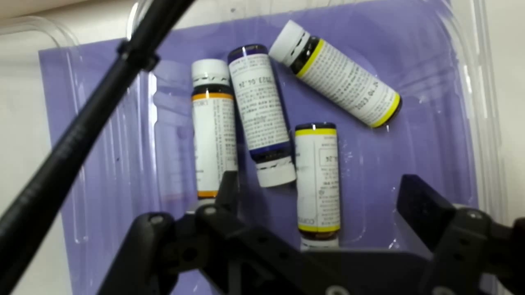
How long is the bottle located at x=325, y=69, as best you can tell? 7.9 cm
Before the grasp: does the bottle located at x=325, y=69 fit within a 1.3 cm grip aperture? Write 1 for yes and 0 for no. 0
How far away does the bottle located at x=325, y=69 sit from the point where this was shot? 15.9 cm
